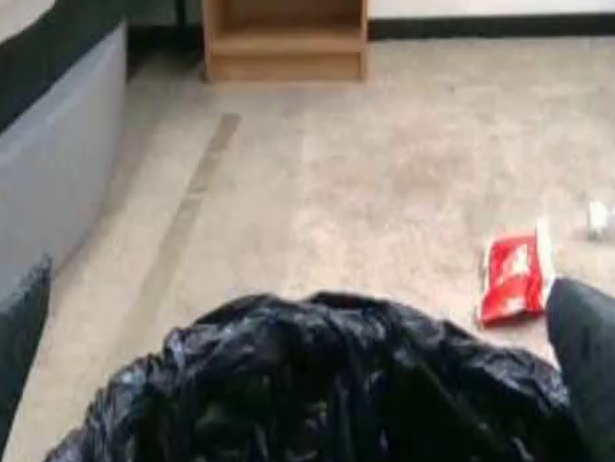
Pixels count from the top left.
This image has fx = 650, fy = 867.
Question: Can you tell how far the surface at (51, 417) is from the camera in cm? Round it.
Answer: 69 cm

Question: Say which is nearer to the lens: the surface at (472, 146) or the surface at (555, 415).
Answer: the surface at (555, 415)

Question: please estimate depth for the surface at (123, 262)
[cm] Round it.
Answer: 95 cm

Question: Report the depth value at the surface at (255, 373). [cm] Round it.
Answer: 30 cm

